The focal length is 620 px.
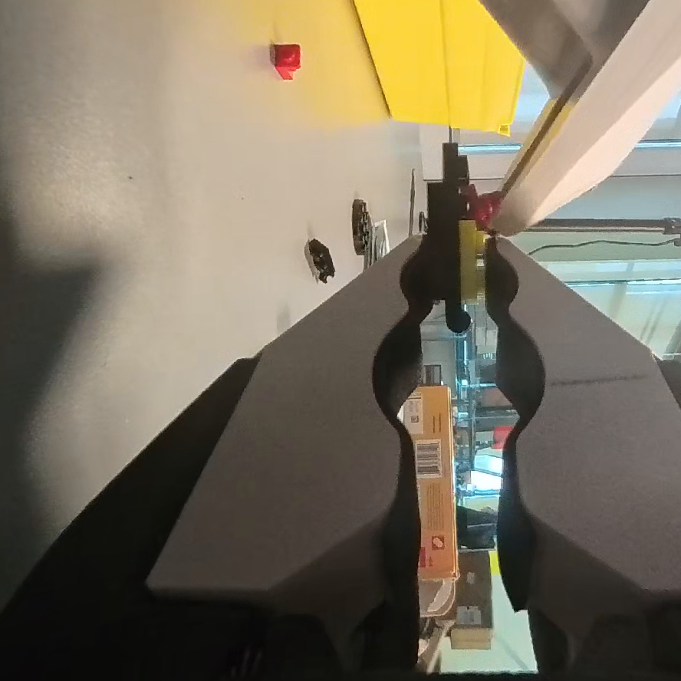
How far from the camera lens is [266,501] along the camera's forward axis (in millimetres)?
78

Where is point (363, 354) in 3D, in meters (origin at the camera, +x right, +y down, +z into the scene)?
(0.005, 0.002, 0.098)

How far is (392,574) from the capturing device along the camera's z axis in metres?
0.076

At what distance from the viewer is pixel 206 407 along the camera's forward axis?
9.3cm

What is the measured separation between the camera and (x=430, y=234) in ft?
0.402

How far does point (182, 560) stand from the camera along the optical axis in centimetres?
7.4

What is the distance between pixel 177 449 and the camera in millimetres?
88

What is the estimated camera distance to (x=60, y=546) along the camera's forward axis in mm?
78

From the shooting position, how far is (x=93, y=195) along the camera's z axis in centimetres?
11.0

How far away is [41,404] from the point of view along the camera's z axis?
0.100m
